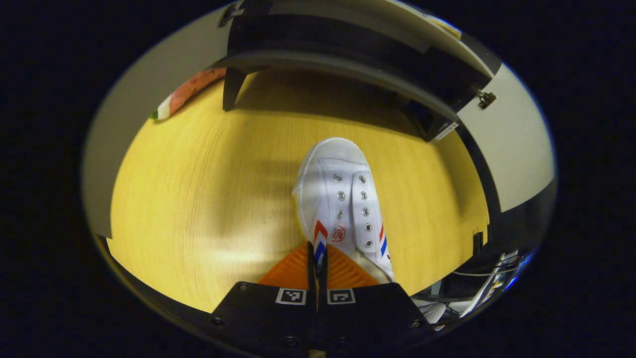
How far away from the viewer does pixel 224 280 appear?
136 mm

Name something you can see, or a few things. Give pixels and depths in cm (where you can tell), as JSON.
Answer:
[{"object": "shoe cabinet", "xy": [347, 54]}, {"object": "wooden floor", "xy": [198, 199], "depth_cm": 17.1}, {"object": "white canvas shoe", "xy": [343, 194], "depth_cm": 15.9}]

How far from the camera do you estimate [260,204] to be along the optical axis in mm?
191

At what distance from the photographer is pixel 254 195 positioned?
0.635 ft

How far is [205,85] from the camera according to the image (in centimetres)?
23.4

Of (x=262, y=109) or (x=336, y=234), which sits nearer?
(x=336, y=234)

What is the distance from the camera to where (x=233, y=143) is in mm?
218

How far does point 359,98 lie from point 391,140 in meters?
0.158

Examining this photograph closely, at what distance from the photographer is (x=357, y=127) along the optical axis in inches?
11.57

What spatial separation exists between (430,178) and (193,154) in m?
0.455

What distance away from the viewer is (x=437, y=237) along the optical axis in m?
0.227

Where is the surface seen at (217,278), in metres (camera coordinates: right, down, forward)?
(-0.126, 0.140, 0.134)

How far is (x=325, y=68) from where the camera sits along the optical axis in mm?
163

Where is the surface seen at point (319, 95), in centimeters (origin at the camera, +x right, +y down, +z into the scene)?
(0.5, -21.9, 31.2)

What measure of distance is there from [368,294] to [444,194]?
34.4 centimetres

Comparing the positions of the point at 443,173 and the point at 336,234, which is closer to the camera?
the point at 336,234

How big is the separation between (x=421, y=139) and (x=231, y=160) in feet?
1.405
